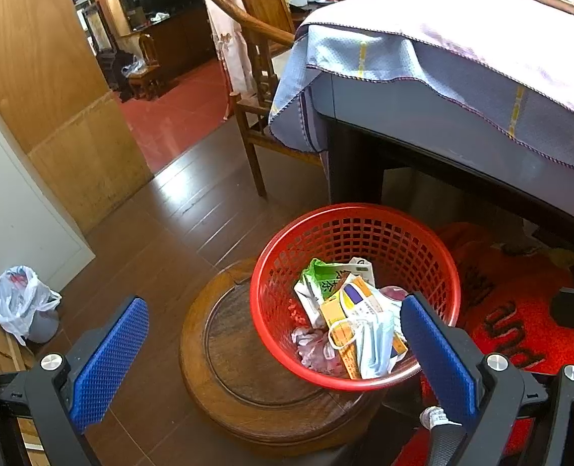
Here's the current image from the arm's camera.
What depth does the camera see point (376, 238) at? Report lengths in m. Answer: approx. 0.375 meters
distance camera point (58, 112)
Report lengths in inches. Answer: approx. 41.4 inches
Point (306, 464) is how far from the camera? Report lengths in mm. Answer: approx. 598 millimeters
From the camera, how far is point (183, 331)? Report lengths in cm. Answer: approx. 47.9 centimeters
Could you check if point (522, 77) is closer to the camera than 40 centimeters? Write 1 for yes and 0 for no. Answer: 1
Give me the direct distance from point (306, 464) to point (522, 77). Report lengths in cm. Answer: approx. 81.3 centimeters
